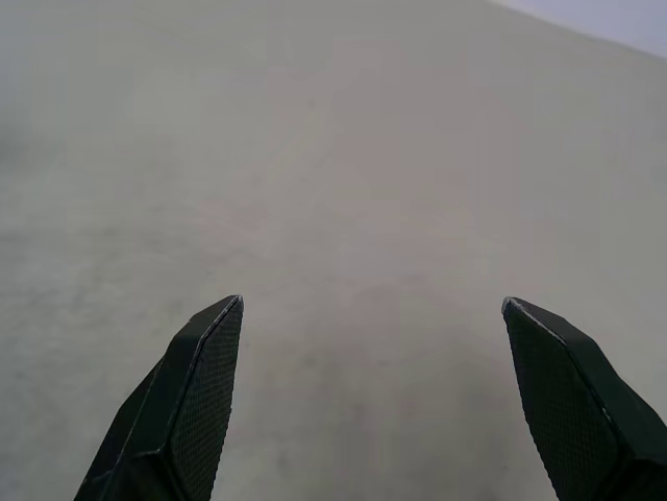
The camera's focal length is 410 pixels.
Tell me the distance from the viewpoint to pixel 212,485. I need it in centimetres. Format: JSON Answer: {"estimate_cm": 7.6}
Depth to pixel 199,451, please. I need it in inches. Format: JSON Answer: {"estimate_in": 2.8}
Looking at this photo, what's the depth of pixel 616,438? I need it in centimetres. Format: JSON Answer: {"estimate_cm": 6.2}
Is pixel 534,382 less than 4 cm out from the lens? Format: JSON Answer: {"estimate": false}
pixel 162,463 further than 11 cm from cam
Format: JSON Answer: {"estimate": false}
